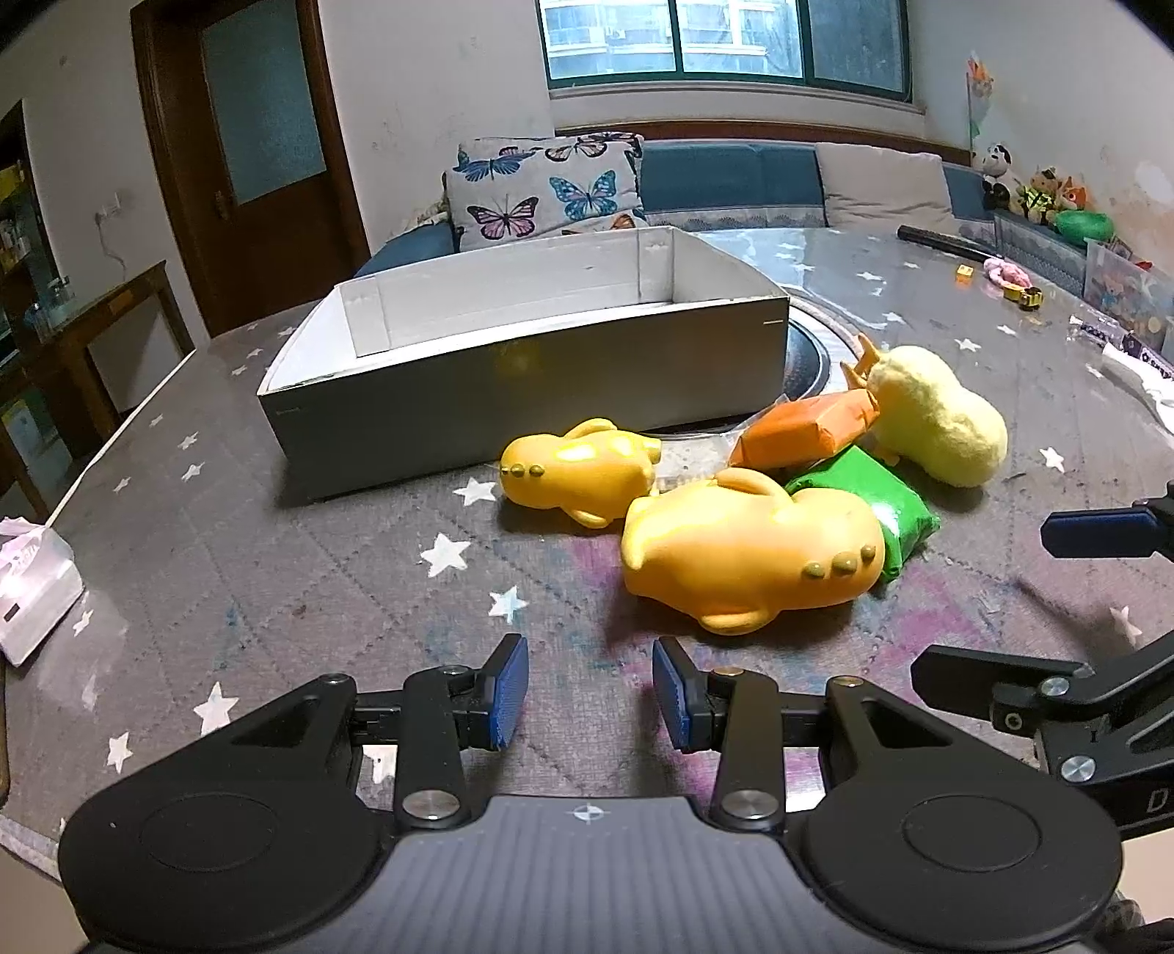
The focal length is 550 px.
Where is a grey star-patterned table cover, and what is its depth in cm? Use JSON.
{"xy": [226, 588], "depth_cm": 23.6}
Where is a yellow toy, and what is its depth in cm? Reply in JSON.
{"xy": [731, 551], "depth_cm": 17.1}
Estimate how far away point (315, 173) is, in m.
1.769
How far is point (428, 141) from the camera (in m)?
1.610
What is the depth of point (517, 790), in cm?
15.5
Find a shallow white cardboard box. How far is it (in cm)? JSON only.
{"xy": [417, 369], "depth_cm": 23.8}
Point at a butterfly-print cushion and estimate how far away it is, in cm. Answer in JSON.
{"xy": [507, 190], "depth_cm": 146.2}
